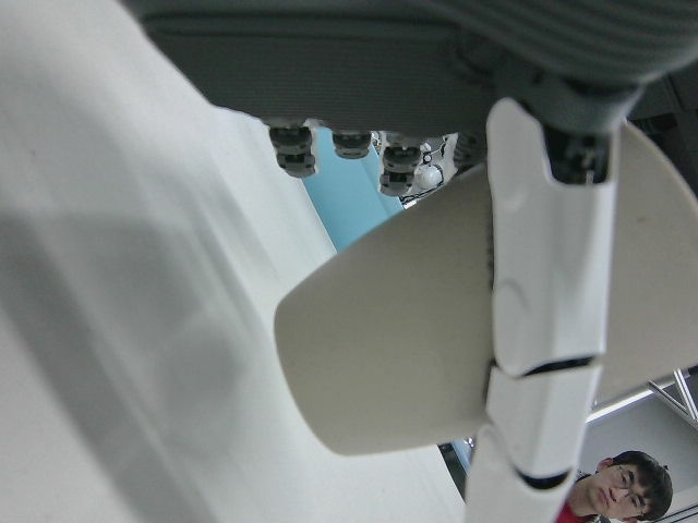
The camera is 3.6 in above the table.
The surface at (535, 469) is 3.6 in above the table.
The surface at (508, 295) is 3.9 in above the table.
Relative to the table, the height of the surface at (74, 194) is 0.0 in.
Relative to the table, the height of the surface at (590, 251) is 4.4 in.
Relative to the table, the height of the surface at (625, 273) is 4.8 in.
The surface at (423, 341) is 3.2 in above the table.
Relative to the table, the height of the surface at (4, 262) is 0.0 in.
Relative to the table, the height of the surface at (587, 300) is 4.3 in.
